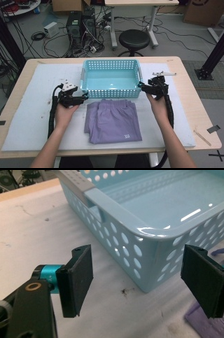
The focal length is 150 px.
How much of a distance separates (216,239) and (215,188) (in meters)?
0.16

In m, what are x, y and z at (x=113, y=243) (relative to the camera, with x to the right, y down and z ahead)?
(0.002, -0.010, 0.142)

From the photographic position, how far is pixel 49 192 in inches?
10.87

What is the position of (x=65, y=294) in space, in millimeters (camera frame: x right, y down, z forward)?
(-22, 19, 75)

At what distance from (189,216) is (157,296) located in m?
0.14

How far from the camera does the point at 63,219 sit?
221 millimetres

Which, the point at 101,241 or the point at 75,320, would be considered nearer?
the point at 75,320

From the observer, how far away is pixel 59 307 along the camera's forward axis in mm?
128

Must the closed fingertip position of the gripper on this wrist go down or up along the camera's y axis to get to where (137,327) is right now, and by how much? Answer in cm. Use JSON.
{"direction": "down", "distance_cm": 5.3}

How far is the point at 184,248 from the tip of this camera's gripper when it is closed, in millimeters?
35

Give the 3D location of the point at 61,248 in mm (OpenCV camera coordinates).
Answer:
(-60, -7, 187)

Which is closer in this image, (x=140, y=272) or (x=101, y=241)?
(x=140, y=272)

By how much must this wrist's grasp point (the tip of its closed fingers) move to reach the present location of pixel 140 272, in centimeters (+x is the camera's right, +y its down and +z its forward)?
(0.5, 0.8, 1.0)

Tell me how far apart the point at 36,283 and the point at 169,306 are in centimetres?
11.0

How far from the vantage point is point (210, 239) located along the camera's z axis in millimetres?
138

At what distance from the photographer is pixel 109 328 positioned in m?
0.12

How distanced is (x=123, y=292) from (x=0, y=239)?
0.564 feet

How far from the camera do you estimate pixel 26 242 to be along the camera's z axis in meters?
0.20

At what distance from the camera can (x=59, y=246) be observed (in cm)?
18.8

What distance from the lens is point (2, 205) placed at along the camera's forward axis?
25.5 cm

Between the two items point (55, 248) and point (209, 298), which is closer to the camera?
point (209, 298)

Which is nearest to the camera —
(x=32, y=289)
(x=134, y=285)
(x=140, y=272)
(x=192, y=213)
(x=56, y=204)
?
(x=32, y=289)

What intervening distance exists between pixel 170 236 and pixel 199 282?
33 millimetres

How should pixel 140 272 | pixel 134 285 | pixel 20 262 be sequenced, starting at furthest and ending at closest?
1. pixel 20 262
2. pixel 134 285
3. pixel 140 272

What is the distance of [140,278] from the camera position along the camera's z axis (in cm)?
13.0

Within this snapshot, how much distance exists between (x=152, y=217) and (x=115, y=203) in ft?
0.44

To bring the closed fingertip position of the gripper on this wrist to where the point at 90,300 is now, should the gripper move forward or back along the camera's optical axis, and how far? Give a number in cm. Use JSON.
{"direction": "forward", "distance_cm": 2.9}
